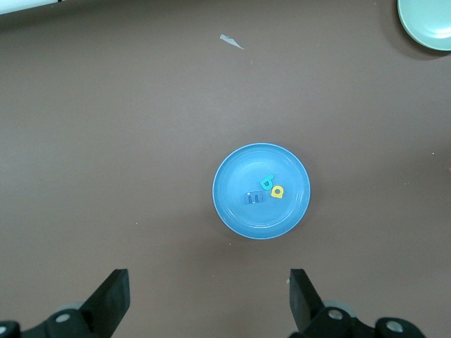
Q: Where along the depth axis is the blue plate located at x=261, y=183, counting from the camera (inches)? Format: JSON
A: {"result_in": 22.2}
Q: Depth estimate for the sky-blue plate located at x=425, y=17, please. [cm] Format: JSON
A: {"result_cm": 53.2}
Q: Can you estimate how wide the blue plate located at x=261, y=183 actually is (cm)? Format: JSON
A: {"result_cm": 19.5}
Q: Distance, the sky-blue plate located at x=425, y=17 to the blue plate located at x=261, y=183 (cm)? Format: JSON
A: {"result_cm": 45.7}
